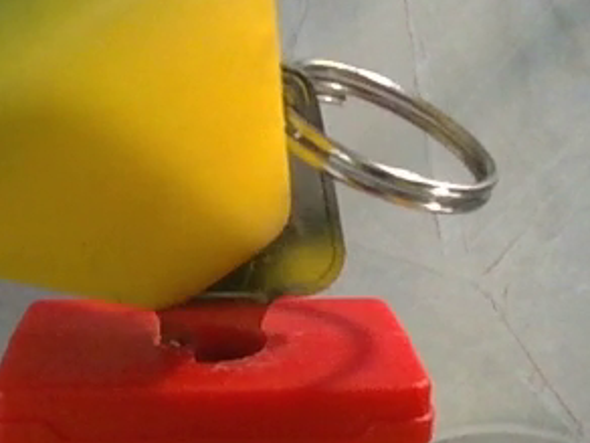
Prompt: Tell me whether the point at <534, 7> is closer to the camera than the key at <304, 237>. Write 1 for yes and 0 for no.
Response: 0

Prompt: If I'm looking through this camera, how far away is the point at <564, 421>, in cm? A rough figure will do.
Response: 25 centimetres

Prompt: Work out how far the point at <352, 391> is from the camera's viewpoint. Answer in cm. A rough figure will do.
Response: 7 centimetres

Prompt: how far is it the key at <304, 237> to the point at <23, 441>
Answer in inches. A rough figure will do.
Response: 1 inch

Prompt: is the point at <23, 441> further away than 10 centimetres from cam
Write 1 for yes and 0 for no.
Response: 0

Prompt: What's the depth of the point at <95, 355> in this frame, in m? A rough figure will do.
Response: 0.07 metres

